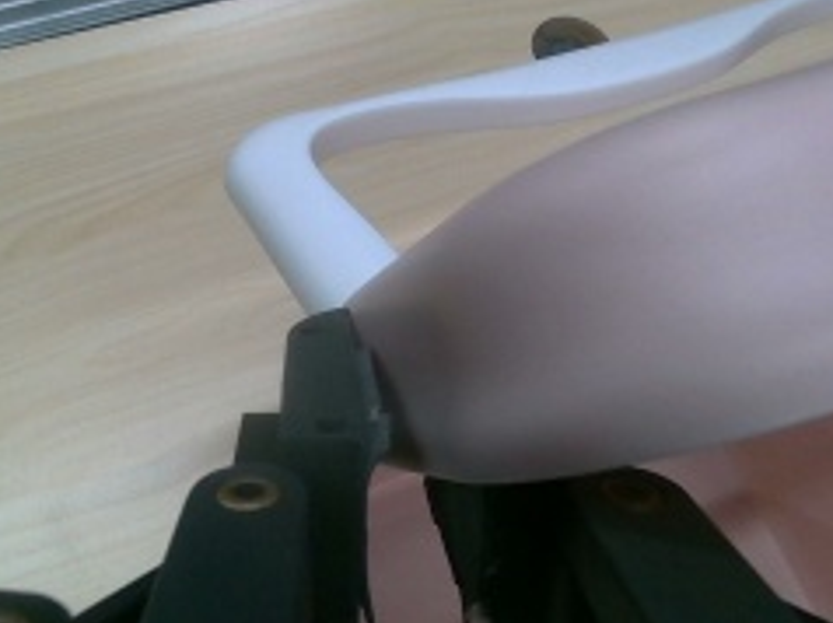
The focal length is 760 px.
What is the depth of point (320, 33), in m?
0.409
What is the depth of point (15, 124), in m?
0.368
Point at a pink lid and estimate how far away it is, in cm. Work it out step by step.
Position in the image: (715, 288)
Edge pixels: (691, 106), (786, 424)
Span in pixels = √((786 − 691)² + (424 − 106)²) = 332 px
Physical span ≈ 2.8 cm
Depth = focal length × physical span / span in pixels = 760 × 2.8 / 332 = 6.4 cm
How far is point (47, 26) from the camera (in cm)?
115.9
